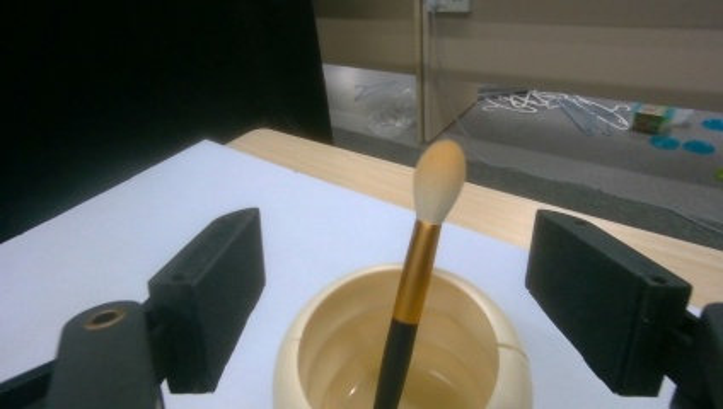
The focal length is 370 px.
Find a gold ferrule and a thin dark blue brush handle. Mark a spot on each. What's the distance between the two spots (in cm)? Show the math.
Gold ferrule: pixel (425, 236), depth ≈ 15.6 cm
Thin dark blue brush handle: pixel (403, 331), depth ≈ 16.2 cm
Difference in the image plane ≈ 4.3 cm
Depth difference = 16.2 − 15.6 = 0.6 cm
Distance = √(difference in the image plane² + depth difference²) = √(4.3² + 0.6²) = 4.3 cm
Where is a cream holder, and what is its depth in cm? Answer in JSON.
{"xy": [471, 367], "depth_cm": 19.3}
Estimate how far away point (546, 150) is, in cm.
172.9
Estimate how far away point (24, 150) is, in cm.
79.5
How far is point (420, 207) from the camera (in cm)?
15.5
